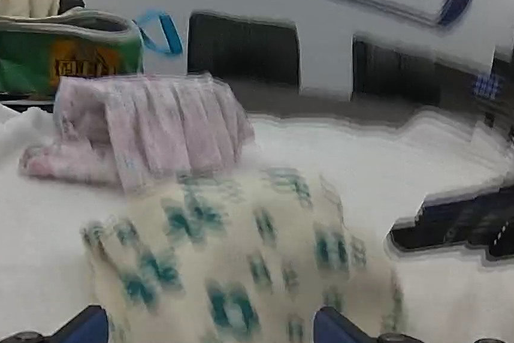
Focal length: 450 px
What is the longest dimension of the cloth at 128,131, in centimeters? 24.3
